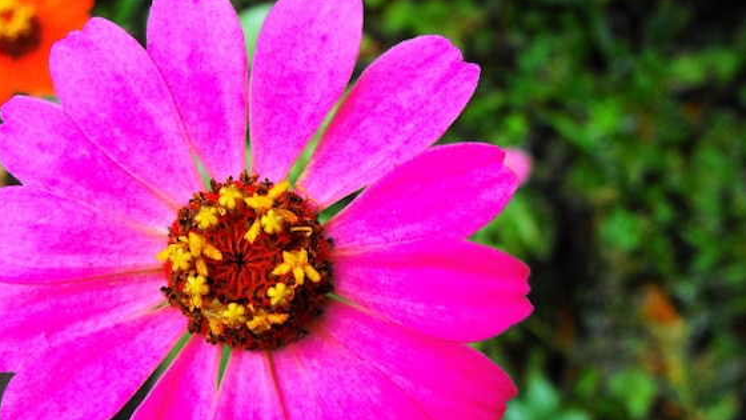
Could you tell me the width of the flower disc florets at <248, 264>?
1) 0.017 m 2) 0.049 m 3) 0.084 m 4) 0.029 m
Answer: 1)
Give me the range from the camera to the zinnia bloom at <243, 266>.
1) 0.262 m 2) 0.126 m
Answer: 2)
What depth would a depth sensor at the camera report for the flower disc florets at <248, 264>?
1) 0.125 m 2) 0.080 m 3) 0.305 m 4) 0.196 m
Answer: 1)
